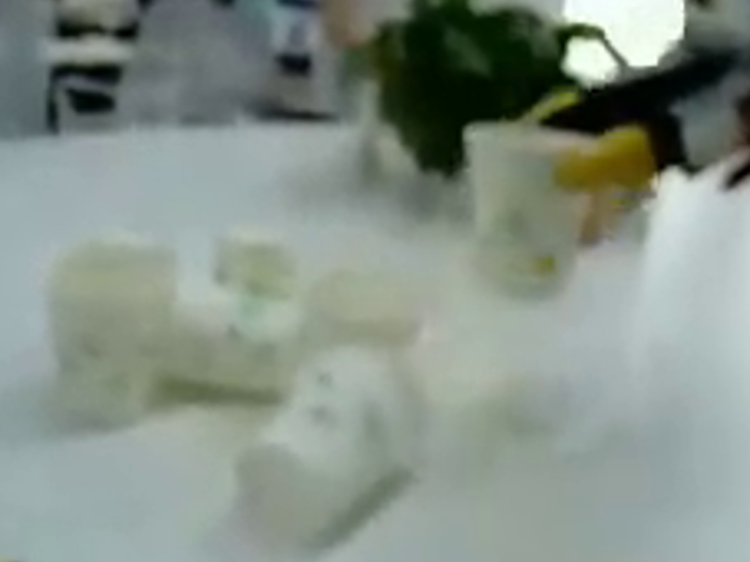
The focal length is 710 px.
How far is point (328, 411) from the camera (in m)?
0.318
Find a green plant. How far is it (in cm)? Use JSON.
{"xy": [454, 67], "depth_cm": 78.9}
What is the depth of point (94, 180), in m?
0.843
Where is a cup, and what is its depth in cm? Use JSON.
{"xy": [526, 219], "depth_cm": 34.9}
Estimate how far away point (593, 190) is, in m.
0.335
